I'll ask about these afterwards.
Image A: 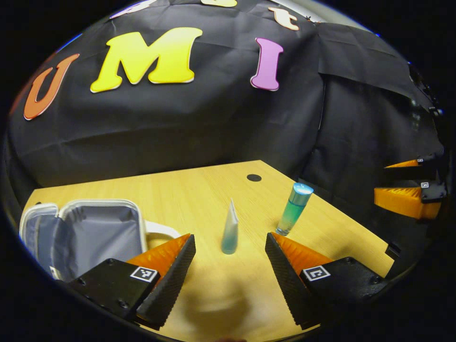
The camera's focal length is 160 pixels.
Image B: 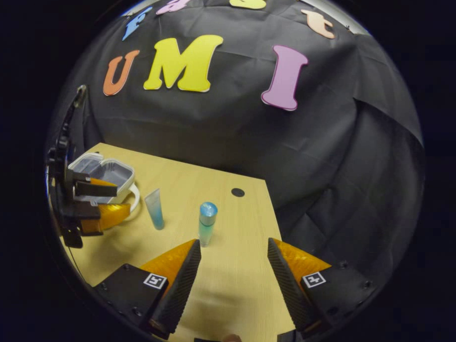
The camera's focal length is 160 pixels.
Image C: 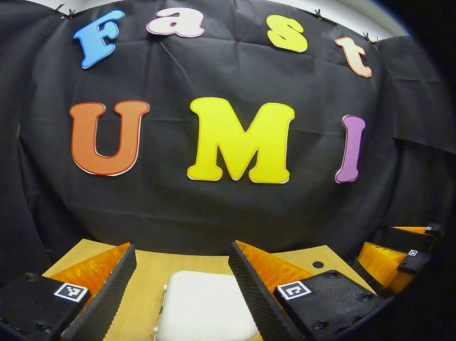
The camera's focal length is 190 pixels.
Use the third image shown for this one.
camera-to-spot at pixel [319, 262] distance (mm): 600
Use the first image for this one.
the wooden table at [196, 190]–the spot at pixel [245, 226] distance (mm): 192
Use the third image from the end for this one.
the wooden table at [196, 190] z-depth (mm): 433
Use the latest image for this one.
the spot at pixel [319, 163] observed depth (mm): 651
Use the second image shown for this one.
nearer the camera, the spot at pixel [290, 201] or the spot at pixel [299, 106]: spot at pixel [299, 106]
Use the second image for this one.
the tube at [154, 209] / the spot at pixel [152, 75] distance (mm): 693
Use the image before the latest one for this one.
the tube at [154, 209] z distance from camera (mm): 349
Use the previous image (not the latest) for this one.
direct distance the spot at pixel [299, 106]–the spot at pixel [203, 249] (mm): 738
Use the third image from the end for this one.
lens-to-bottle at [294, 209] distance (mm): 246
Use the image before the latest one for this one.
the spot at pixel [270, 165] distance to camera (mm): 798
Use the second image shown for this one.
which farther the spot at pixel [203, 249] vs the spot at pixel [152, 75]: spot at pixel [152, 75]
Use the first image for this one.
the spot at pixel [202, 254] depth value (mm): 237
